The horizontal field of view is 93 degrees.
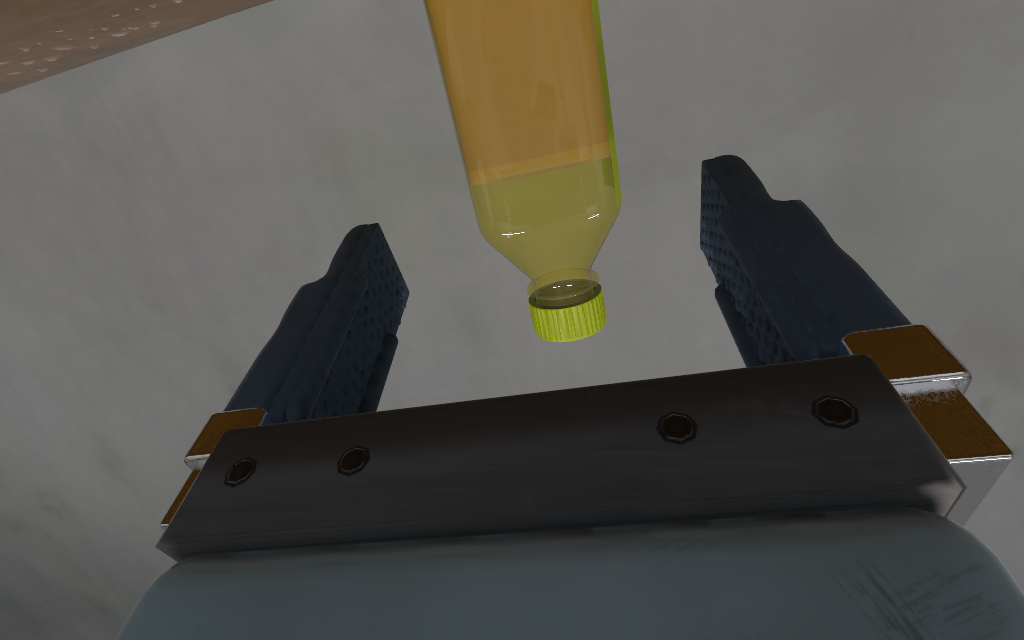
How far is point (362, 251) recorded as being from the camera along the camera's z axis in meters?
0.14

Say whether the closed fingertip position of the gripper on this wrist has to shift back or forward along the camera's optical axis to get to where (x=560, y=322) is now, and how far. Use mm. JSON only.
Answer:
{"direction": "forward", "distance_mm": 66}

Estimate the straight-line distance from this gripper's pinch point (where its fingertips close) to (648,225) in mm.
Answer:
410

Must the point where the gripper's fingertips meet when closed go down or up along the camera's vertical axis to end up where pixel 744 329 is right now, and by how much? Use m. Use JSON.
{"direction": "down", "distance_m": 0.029}

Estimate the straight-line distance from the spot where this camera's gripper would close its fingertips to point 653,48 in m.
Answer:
0.40

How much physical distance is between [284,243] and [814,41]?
2.002 ft

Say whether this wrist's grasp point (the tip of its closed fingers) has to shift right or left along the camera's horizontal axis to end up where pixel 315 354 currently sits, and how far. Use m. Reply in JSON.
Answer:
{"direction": "left", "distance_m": 0.051}

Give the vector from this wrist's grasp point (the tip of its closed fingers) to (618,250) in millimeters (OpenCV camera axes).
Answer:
(111, -51, 397)

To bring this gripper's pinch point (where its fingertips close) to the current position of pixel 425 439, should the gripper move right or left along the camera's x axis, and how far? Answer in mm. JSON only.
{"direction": "left", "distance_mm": 20}

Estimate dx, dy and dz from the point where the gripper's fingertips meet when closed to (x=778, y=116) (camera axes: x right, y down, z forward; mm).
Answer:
(242, -165, 310)

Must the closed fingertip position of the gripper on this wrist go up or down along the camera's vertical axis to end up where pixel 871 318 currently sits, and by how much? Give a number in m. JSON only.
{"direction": "down", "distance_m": 0.026}

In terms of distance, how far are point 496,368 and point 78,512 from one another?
1.01m

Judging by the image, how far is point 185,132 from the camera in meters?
0.59

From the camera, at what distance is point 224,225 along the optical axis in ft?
2.09

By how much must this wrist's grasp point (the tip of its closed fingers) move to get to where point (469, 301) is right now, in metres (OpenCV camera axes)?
(-0.062, 0.004, 0.463)

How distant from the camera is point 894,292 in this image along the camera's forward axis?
1.673ft

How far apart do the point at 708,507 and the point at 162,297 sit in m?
0.85

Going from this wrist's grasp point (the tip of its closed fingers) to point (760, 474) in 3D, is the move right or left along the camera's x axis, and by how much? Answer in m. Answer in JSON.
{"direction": "right", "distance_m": 0.019}

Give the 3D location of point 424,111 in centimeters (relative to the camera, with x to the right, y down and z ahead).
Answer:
(-9.3, -22.2, 52.2)

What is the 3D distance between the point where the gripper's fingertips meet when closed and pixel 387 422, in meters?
0.09
